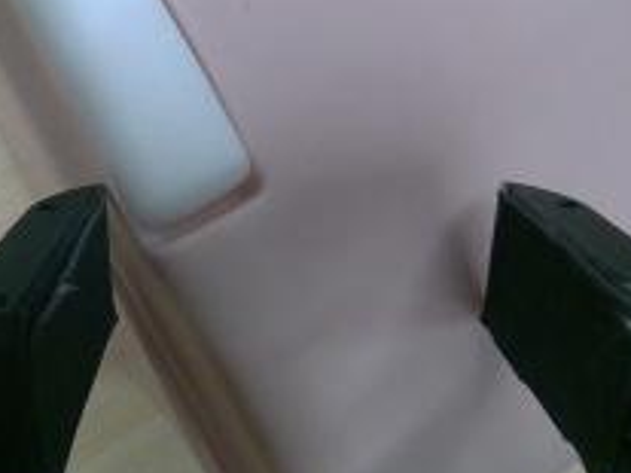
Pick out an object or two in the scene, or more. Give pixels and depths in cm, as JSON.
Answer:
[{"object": "white handle", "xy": [111, 19], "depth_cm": 8.8}]

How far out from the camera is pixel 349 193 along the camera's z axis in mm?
104

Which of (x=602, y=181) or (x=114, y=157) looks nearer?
(x=114, y=157)

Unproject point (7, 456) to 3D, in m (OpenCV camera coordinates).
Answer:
(-0.033, 0.024, 0.069)

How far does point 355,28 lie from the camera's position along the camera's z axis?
4.28 inches

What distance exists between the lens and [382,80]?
110mm

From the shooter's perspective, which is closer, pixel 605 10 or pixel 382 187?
pixel 382 187

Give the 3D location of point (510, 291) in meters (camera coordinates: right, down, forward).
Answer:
(0.027, 0.008, 0.099)

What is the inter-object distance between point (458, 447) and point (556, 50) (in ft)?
0.25

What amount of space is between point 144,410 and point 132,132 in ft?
0.56

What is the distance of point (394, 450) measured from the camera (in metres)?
0.10

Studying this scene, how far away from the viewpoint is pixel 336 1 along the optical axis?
107mm

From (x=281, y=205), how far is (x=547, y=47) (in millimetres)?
69

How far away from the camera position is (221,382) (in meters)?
0.10

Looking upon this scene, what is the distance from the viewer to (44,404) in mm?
70

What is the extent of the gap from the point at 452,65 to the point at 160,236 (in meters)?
0.06

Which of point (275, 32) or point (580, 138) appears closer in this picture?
point (275, 32)

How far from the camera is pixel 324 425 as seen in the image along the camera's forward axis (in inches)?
3.90
